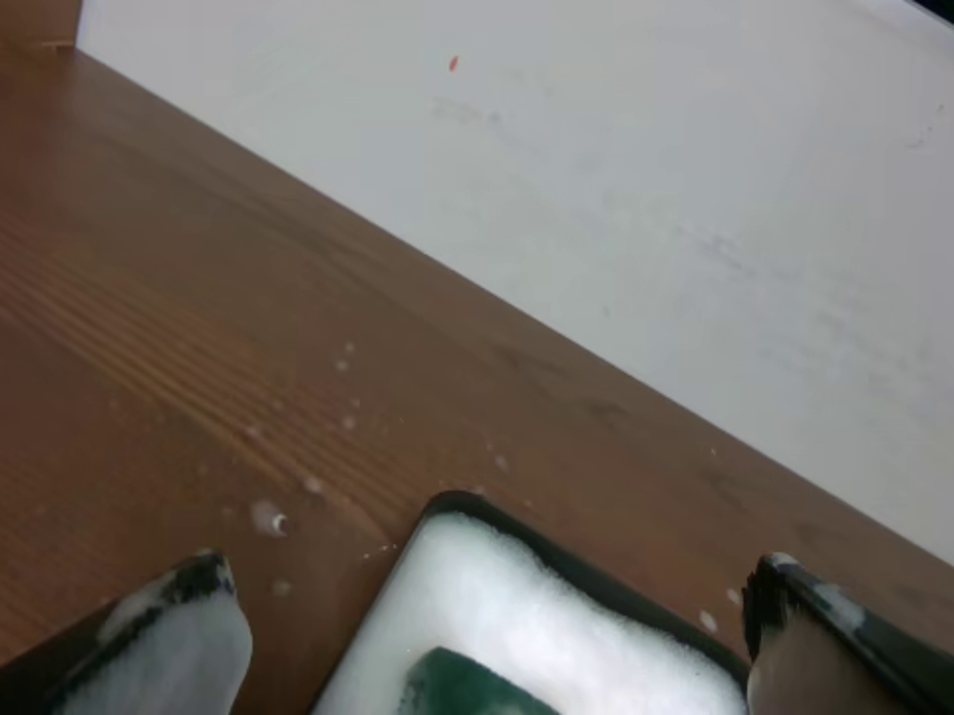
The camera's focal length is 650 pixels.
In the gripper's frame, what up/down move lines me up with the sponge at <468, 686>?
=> Down: 0.143 metres
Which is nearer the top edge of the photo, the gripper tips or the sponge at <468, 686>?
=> The gripper tips
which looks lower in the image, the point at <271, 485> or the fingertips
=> The fingertips
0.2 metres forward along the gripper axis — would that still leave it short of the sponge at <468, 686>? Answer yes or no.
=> No
